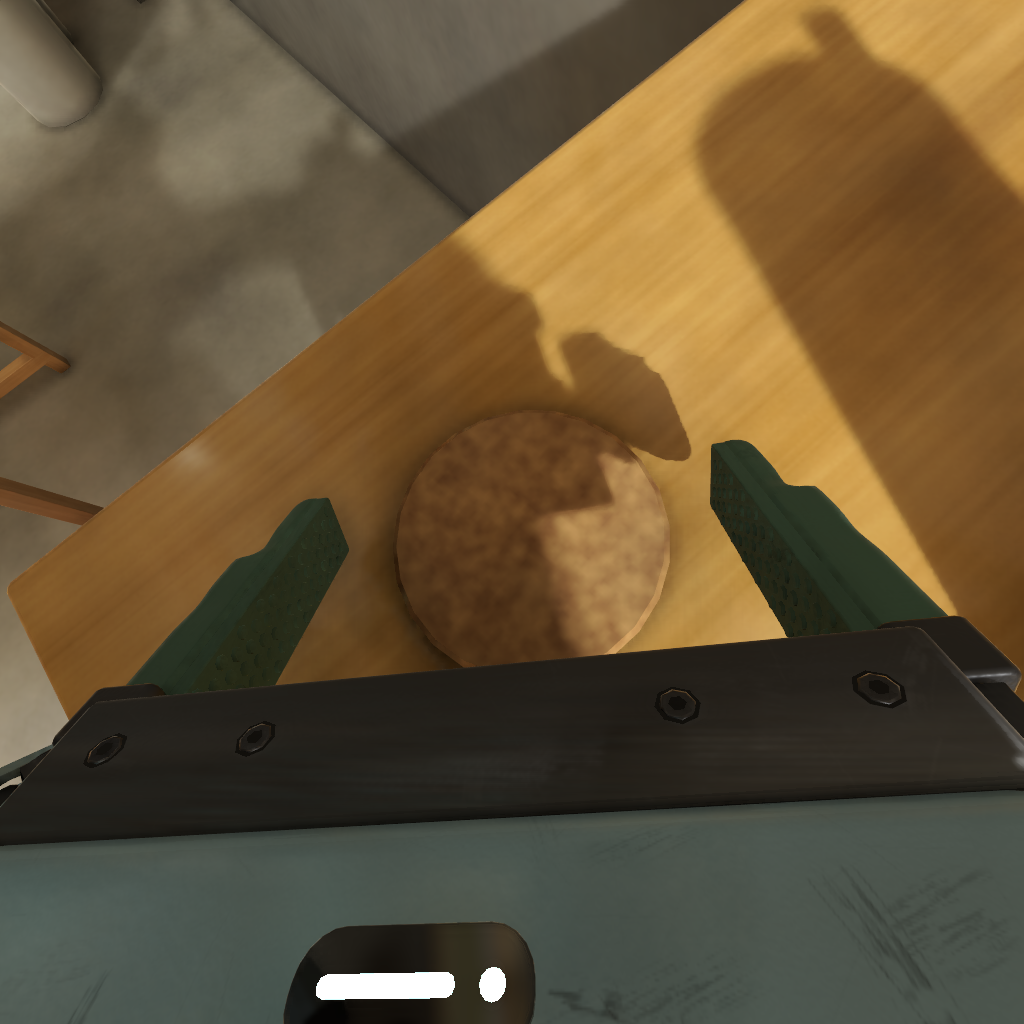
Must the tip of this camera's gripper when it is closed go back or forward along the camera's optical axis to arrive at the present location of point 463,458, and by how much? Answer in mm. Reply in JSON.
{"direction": "forward", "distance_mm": 21}

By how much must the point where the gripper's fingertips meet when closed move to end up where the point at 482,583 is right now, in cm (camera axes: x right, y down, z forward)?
(-1.1, 2.6, 0.9)

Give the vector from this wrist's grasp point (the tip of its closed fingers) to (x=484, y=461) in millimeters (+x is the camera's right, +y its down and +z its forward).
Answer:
(-11, -14, 20)

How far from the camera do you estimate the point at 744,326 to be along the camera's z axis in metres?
0.182

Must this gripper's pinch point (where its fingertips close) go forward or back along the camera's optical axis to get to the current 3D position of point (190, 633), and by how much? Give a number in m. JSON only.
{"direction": "back", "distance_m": 0.048}

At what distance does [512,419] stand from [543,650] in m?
0.077

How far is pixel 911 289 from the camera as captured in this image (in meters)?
0.178

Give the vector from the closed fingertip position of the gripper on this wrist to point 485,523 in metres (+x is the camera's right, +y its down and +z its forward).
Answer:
(-0.010, 0.007, 0.014)

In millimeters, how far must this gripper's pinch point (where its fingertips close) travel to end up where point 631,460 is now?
42

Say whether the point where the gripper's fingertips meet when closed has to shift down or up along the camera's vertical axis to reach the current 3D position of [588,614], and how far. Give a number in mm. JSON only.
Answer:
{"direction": "down", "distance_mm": 34}

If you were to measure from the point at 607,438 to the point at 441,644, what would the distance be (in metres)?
0.085

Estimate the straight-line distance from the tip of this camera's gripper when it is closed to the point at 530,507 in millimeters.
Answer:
15

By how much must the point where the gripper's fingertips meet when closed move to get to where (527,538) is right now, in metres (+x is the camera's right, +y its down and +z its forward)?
(0.004, 0.012, 0.011)

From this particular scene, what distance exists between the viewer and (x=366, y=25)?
0.979 m

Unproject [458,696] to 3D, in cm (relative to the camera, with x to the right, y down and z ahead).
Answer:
(-0.7, 2.3, 6.3)

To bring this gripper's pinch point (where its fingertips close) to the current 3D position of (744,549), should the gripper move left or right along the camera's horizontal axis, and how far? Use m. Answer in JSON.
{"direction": "right", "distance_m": 0.055}

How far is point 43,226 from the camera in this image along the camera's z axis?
1.378 meters

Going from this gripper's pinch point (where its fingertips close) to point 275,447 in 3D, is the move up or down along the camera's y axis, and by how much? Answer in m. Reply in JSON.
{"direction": "up", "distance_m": 0.021}

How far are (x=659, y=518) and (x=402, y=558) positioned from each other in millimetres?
83

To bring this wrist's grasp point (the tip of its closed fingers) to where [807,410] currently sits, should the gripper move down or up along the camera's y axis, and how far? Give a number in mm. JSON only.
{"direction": "up", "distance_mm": 30}
